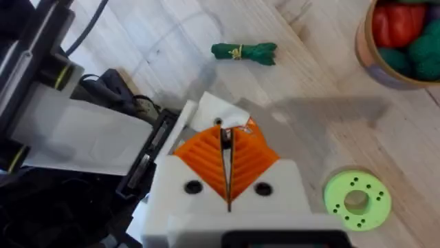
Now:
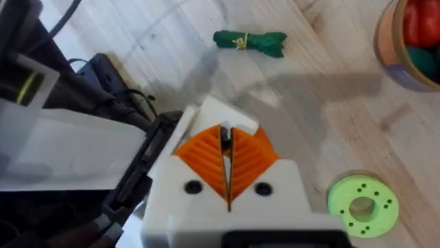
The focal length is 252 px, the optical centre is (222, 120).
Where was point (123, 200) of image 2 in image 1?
[133, 188]
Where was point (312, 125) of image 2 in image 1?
[305, 125]
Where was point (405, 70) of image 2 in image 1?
[382, 70]
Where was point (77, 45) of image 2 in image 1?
[91, 62]
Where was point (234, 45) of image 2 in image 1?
[230, 55]
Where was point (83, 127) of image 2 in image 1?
[101, 119]
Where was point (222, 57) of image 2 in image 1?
[220, 67]
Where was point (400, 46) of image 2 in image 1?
[372, 47]
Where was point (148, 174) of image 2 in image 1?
[155, 161]
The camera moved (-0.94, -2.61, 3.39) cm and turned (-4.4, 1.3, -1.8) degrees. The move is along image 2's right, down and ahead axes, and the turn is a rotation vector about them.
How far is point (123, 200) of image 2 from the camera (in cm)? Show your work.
Match in image 1: (133, 188)
Lens distortion: small
Without the rotation = (133, 188) rotated by (4.4, -1.3, 1.8) degrees = (126, 165)
Parallax in y = 165 - 200 = -35 px
Pixels from centre = 165 - 120 = 45 px
Depth = (focal length · move down - pixels from centre · move ahead) / parallax = (252 · (-2.61) - 45 · 3.39) / (-35) = (-657.72 - 152.55) / (-35) = -810.27 / (-35) = 23.2 cm
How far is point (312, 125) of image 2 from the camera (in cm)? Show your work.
Match in image 1: (305, 125)
Lens distortion: small
Without the rotation = (305, 125) rotated by (4.4, -1.3, 1.8) degrees = (299, 108)
Parallax in y = 108 - 125 = -17 px
Pixels from centre = 108 - 120 = -12 px
Depth = (focal length · move down - pixels from centre · move ahead) / parallax = (252 · (-2.61) - (-12) · 3.39) / (-17) = (-657.72 - (-40.68)) / (-17) = -617.04 / (-17) = 36.3 cm
